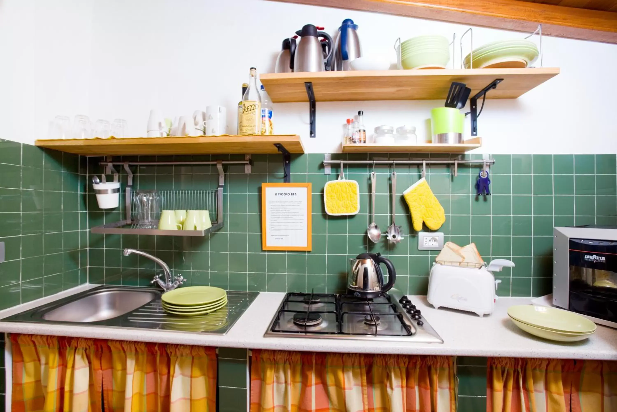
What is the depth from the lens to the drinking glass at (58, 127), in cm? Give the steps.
Opposite edges: (58, 115), (58, 139)
Real size across the view ~ 12.0 cm
Size in pixels = 139 - 115 = 24 px
Focal length ~ 290 px
Distance = focal length * real size / size in pixels = 290 * 12.0 / 24 = 145.0 cm
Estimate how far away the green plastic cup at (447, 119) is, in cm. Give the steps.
Opposite edges: (430, 121), (463, 121)
Real size across the view ~ 15.5 cm
Size in pixels = 463 - 430 = 33 px
Distance = focal length * real size / size in pixels = 290 * 15.5 / 33 = 136.2 cm
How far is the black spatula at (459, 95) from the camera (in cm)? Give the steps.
Opposite edges: (462, 82), (453, 108)
Real size across the view ~ 13.0 cm
Size in pixels = sqrt((462 - 453)**2 + (108 - 82)**2) = 28 px
Distance = focal length * real size / size in pixels = 290 * 13.0 / 28 = 134.6 cm
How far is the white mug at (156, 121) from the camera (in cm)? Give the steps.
Opposite edges: (155, 109), (155, 137)
Real size across the view ~ 14.5 cm
Size in pixels = 137 - 109 = 28 px
Distance = focal length * real size / size in pixels = 290 * 14.5 / 28 = 150.2 cm
